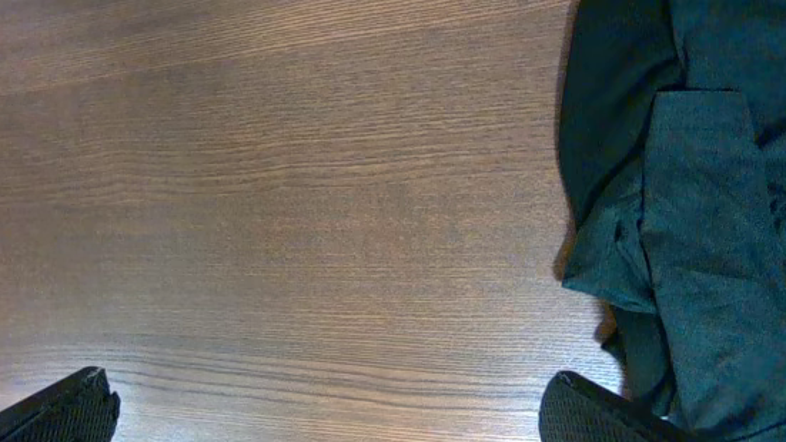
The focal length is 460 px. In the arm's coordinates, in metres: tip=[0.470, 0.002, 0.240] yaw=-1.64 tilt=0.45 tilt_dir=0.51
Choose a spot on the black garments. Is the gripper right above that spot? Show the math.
Black garments: pixel (688, 183)
Where the gripper would land: (415, 254)
Error right in the picture: about 0.159 m
Error up in the picture: about 0.050 m
Picture right, in the arm's axes = (cos(yaw), sin(yaw)) = (cos(-1.64), sin(-1.64)) = (-0.069, -0.998)
Picture up, in the arm's axes = (-sin(yaw), cos(yaw)) = (0.998, -0.069)
Move = error right * picture right + error up * picture up = 0.159 * (-0.069, -0.998) + 0.050 * (0.998, -0.069) = (0.039, -0.162) m
New position = tip + move = (0.470, 0.002) + (0.039, -0.162) = (0.509, -0.160) m
Distance to move = sqrt(0.039^2 + (-0.162)^2) = 0.167 m
Lined up (within 0.02 m)? 0.167 >= 0.02, so no
